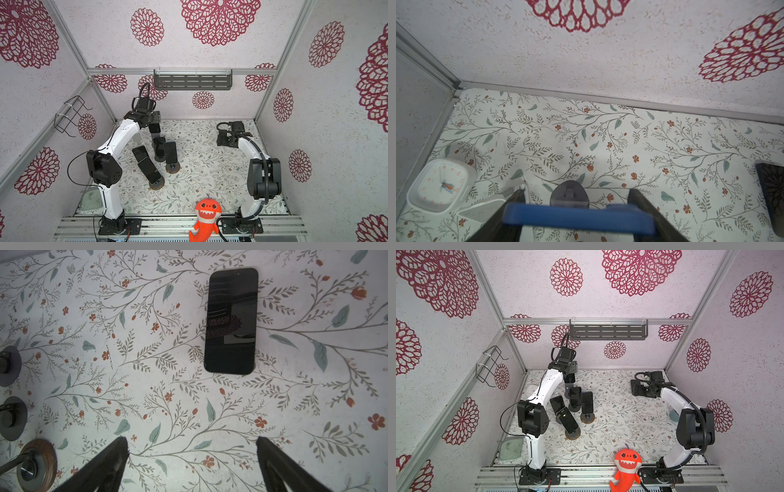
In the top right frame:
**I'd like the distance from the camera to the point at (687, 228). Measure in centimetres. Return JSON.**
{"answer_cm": 27.9}

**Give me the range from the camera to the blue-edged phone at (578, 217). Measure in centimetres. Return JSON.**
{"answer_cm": 5.5}

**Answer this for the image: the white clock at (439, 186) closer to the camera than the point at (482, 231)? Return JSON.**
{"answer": false}

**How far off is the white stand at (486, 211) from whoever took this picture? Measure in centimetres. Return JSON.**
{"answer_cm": 20.1}

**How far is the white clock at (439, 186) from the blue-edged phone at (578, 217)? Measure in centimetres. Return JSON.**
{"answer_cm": 36.0}

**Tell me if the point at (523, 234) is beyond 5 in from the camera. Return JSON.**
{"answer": true}

